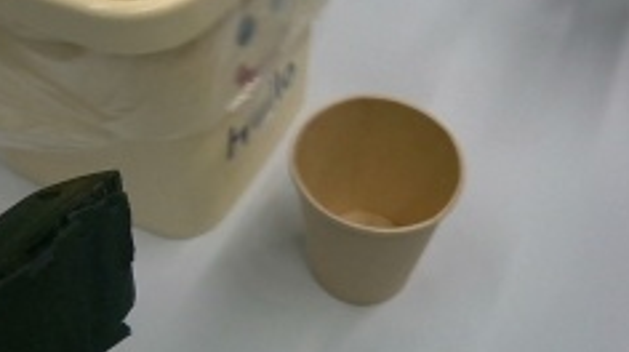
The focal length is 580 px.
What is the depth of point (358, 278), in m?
0.261
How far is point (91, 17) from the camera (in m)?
0.185
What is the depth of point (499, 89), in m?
0.396
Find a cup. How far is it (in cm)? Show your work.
Pixel: (377, 158)
Endpoints: (375, 97), (375, 302)
Span in the image = 302 − 97 = 205 px
Actual span ≈ 9.7 cm
Depth = focal length × actual span / span in the image = 580 × 9.7 / 205 = 27.4 cm
